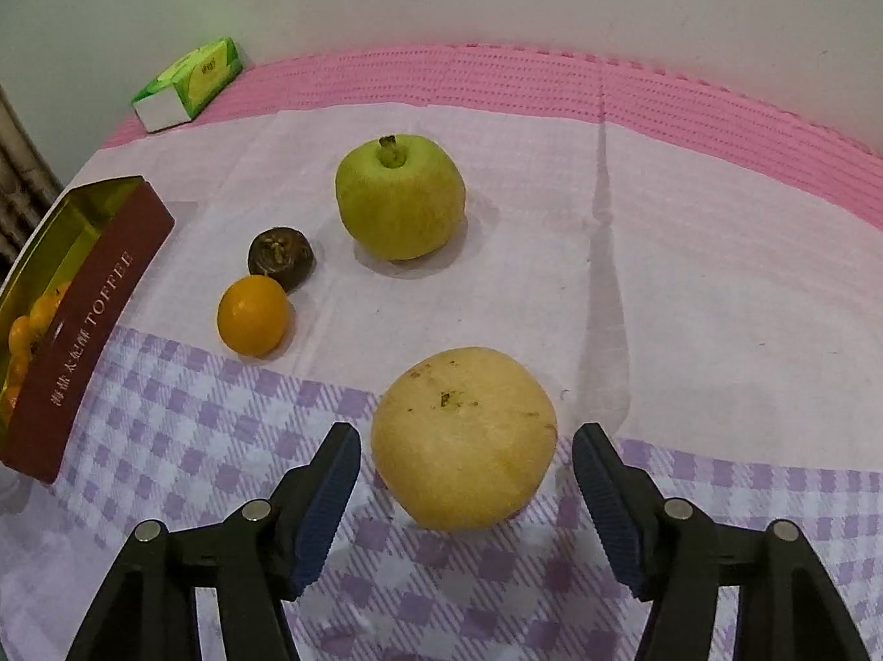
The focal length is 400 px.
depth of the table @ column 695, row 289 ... 19.5 centimetres
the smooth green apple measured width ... 6.2 centimetres
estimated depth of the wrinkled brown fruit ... 19.6 centimetres
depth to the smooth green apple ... 16.9 centimetres
